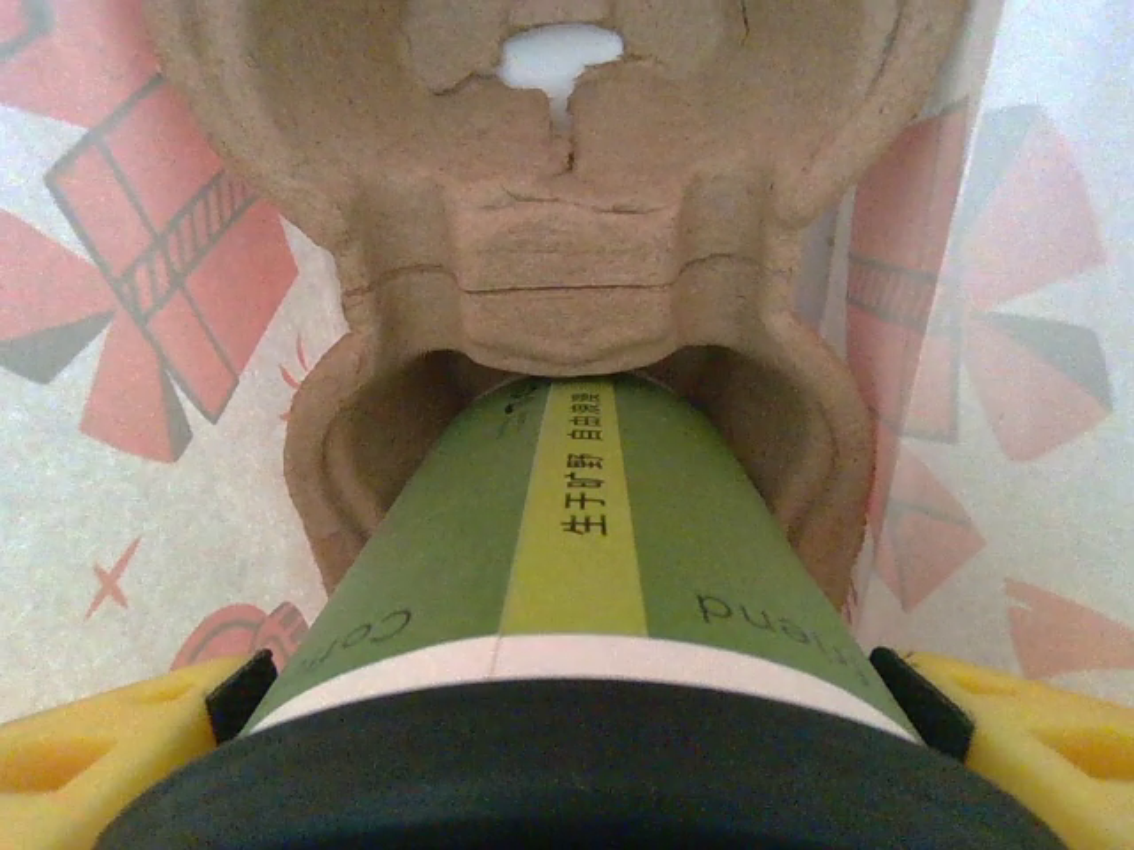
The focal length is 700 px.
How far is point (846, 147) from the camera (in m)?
0.095
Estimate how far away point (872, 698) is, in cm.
6.3
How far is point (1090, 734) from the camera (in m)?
0.069
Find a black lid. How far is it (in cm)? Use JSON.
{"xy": [544, 762], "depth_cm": 4.8}
